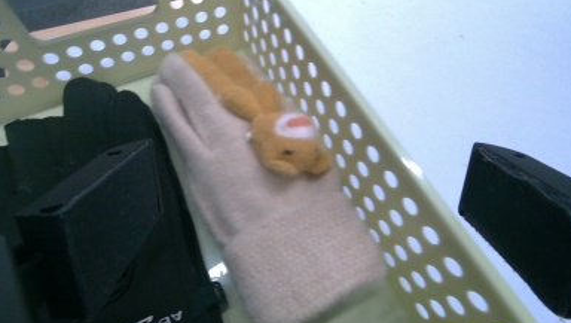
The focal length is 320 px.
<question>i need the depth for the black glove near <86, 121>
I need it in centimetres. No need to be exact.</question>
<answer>~20 centimeters</answer>
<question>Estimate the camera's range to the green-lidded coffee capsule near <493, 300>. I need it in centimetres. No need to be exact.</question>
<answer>not found</answer>
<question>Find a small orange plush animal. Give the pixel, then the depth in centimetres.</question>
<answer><272, 125>, 18 centimeters</answer>
